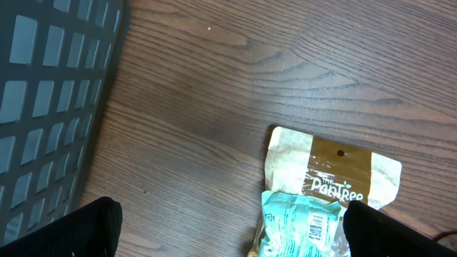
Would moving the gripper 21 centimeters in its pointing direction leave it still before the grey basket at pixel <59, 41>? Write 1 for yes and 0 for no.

0

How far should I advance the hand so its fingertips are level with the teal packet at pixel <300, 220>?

Close to 10.1 centimeters.

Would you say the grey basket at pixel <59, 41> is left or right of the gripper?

Left for the grey basket at pixel <59, 41>.

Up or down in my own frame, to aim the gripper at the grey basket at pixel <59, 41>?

Shift up.

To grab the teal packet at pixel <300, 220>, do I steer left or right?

That's right.

